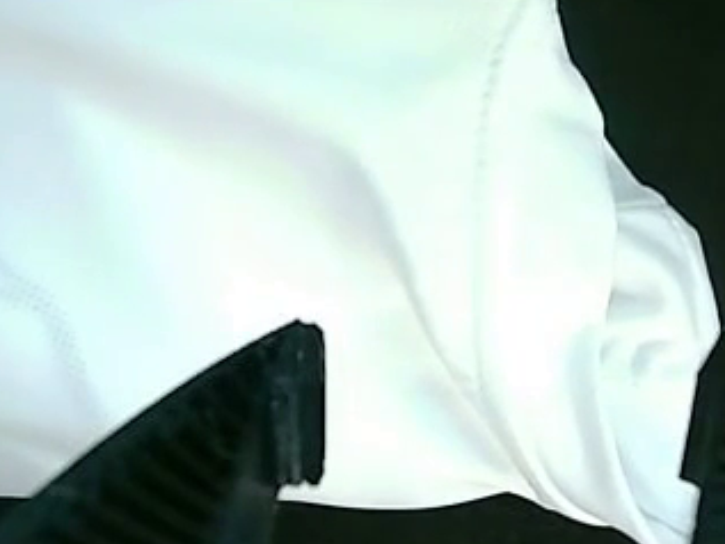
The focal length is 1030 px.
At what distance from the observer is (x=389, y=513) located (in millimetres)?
236

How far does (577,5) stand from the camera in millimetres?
217

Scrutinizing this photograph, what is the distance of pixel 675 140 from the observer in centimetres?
22.2

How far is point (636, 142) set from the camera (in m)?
0.222

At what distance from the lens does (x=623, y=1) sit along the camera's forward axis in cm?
21.7

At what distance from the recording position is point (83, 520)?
0.324 feet

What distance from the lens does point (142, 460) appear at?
107 mm

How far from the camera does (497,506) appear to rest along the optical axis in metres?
0.235
